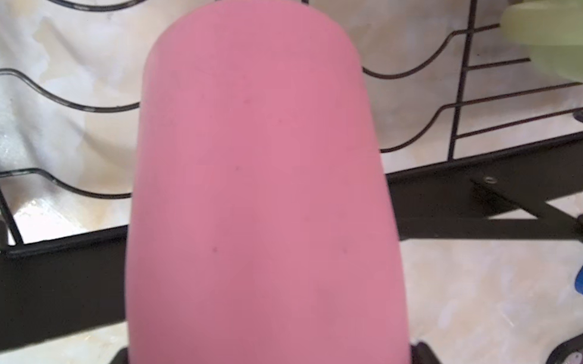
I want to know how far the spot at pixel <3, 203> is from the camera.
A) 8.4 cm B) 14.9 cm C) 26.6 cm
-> B) 14.9 cm
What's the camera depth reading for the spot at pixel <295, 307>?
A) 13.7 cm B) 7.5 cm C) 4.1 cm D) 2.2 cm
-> B) 7.5 cm
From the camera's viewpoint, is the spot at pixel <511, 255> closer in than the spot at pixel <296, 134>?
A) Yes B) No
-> B) No
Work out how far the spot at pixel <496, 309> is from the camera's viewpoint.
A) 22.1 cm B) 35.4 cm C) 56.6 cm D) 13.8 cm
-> B) 35.4 cm
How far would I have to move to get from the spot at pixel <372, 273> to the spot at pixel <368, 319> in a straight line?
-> 0.8 cm
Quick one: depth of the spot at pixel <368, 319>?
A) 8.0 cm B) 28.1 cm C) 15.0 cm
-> A) 8.0 cm
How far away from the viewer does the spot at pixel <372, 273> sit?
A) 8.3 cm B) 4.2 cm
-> A) 8.3 cm
